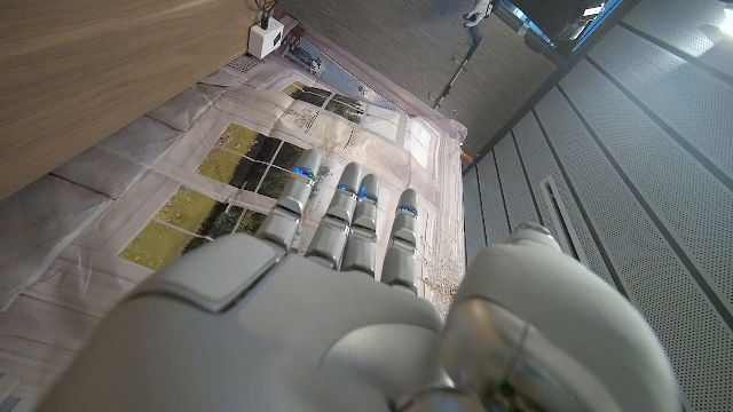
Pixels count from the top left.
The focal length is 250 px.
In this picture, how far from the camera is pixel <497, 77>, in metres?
Roughly 1.900 m.
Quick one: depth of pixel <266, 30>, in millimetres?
It's about 799 mm away.
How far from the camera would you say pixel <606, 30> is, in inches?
63.2 in.
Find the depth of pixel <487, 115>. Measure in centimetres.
Looks like 209.6 cm.
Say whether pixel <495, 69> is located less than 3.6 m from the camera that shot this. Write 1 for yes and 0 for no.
1
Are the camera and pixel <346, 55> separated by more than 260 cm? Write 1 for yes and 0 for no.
0
